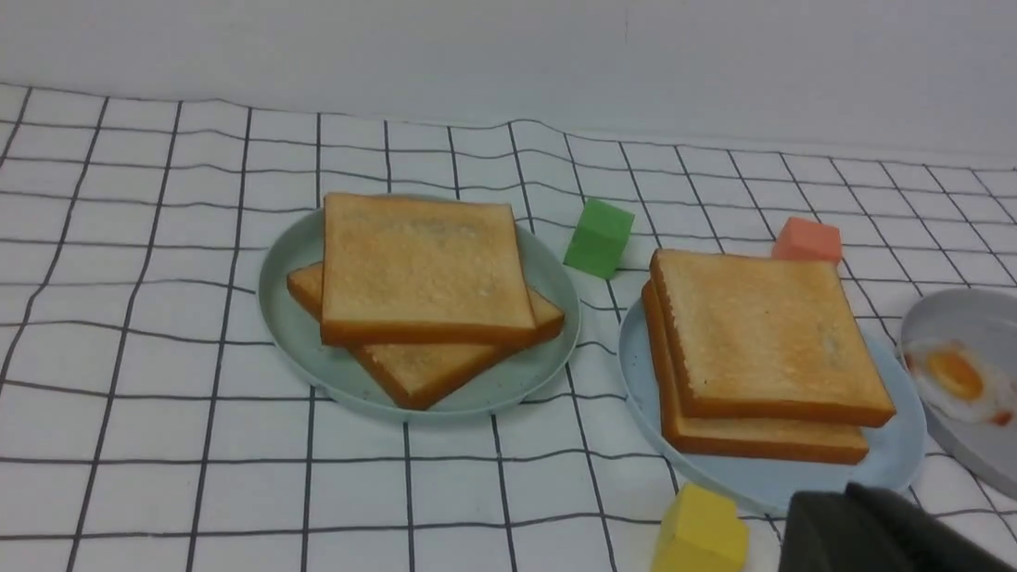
width (the green cube at x=604, y=223) (cm) = 3.3
the slice at x=426, y=286 range from camera (cm) = 46.5
deeper object, the blue plate at x=760, y=483 vs the yellow cube at x=699, y=557 = blue plate
line length the blue plate at x=760, y=483 to the slice at x=426, y=286 (cm) = 21.4
